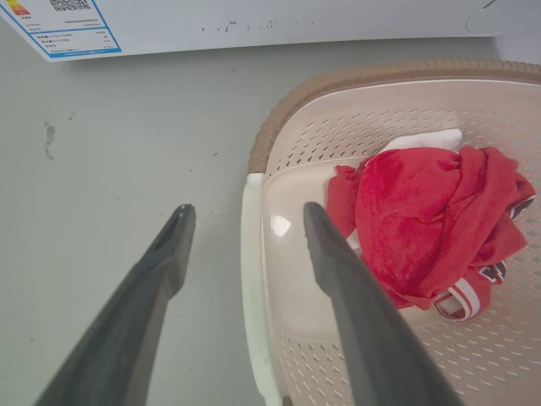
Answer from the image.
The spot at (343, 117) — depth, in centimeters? Roughly 22.0 cm.
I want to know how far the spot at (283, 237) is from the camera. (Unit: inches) 12.4 in or so.
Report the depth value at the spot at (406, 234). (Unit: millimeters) Around 263 mm.
